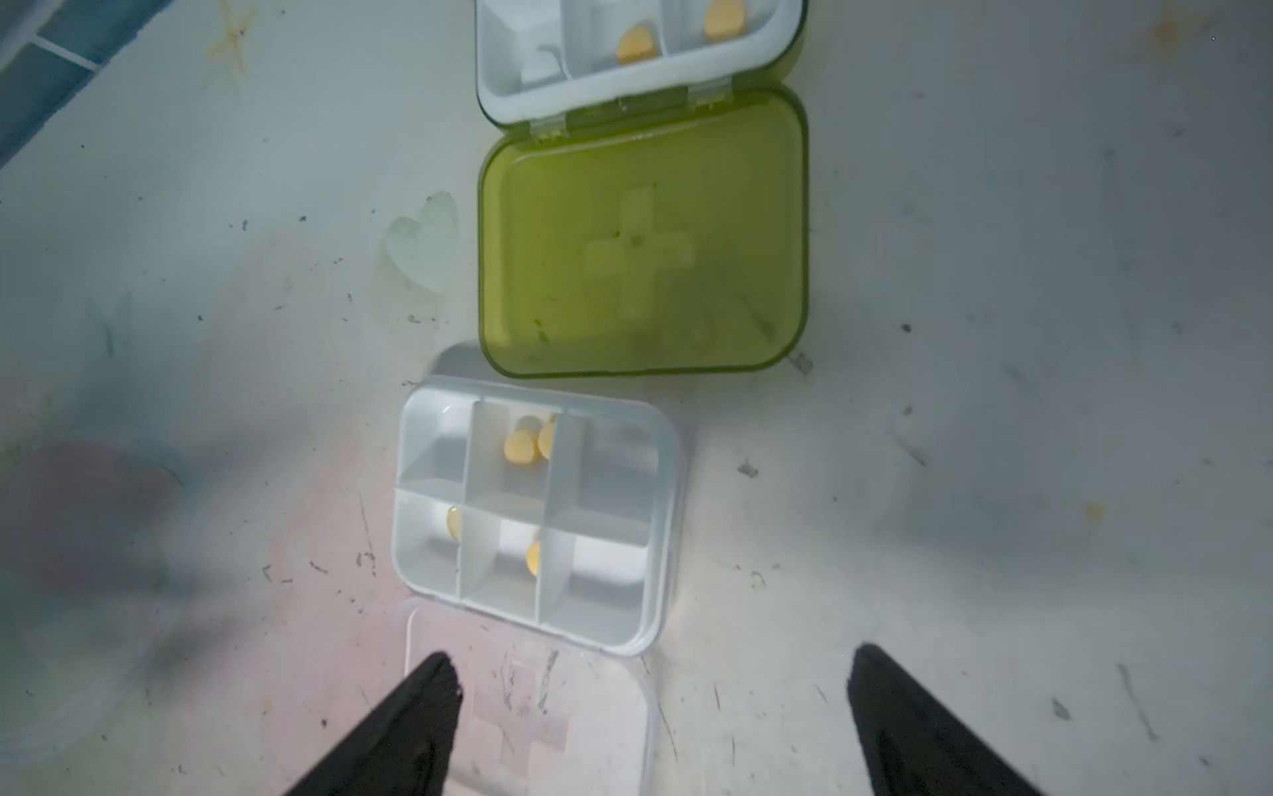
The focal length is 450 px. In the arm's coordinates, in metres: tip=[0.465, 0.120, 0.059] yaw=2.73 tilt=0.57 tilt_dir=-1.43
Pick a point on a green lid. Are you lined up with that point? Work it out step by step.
Green lid: at (643, 261)
Going straight down, the gripper lands at: (689, 590)
Error right in the picture ≈ -0.014 m
Error up in the picture ≈ 0.094 m
Picture right, in the arm's axes = (cos(yaw), sin(yaw)) = (cos(2.73), sin(2.73)) = (-0.916, 0.400)
Picture up, in the arm's axes = (-sin(yaw), cos(yaw)) = (-0.400, -0.916)
Move = error right · picture right + error up · picture up = -0.014 · (-0.916, 0.400) + 0.094 · (-0.400, -0.916) = (-0.025, -0.092) m
Target = tip + move = (0.465, 0.120) + (-0.025, -0.092) = (0.440, 0.028) m
Length of the move = √((-0.025)² + (-0.092)²) = 0.095 m
Lined up (within 0.02 m)? 0.095 ≥ 0.02, so no
